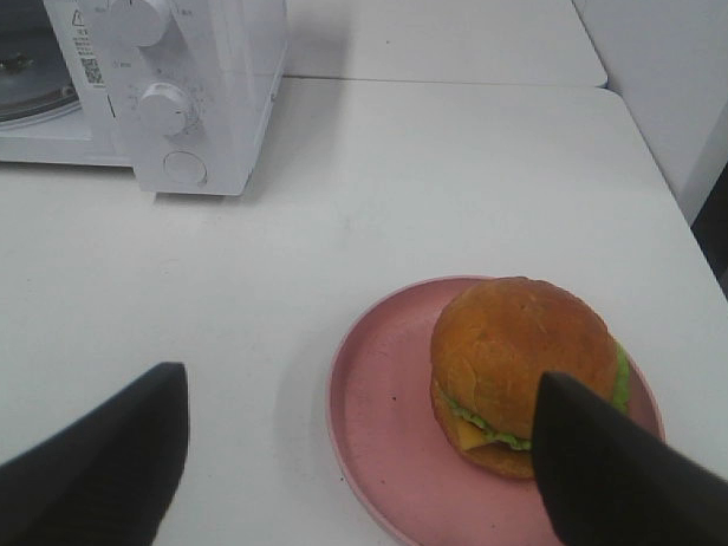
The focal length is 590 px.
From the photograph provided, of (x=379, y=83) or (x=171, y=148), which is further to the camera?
(x=379, y=83)

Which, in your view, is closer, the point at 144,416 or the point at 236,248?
the point at 144,416

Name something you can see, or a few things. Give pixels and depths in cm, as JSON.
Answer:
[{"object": "burger", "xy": [524, 363], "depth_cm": 30.8}, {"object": "round pink plate", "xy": [379, 431], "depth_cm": 38.2}]

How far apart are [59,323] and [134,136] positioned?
156mm

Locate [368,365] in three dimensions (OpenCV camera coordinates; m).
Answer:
(0.003, 0.064, 0.412)

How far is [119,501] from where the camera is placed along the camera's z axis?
0.288 feet

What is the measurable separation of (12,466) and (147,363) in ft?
1.21

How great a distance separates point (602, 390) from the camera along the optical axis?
30.9 cm

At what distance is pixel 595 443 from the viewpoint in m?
0.10

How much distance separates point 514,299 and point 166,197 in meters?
0.35

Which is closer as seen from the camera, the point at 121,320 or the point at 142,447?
the point at 142,447

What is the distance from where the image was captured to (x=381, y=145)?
60.4 centimetres

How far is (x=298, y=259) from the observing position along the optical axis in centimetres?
49.4

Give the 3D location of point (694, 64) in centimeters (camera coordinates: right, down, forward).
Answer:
(29.9, -18.9, 53.3)

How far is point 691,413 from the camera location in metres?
0.40

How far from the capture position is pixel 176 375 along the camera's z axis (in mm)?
109

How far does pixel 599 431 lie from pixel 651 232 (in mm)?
481

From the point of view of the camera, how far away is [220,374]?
41.9 cm
